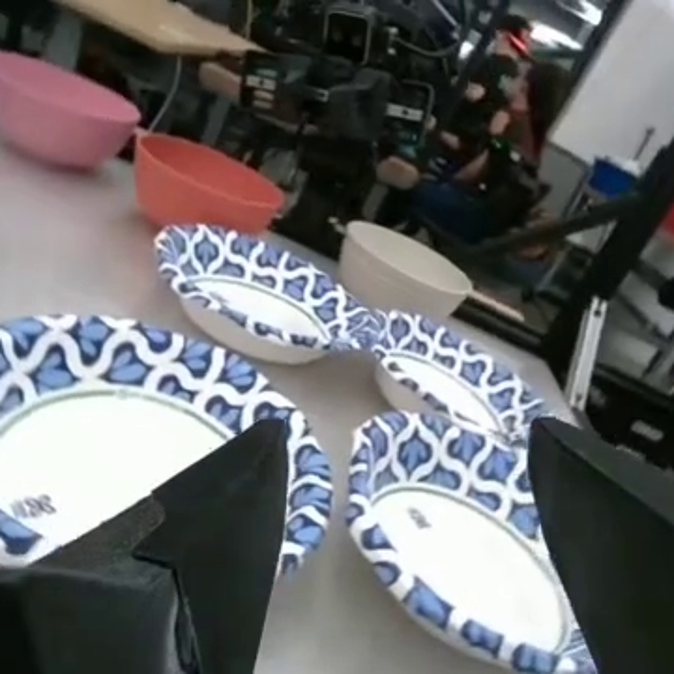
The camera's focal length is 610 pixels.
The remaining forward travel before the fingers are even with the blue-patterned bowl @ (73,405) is 197 mm.
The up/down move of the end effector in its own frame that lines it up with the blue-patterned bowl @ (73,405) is 88 mm down.
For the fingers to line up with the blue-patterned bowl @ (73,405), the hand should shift 161 mm to the left.
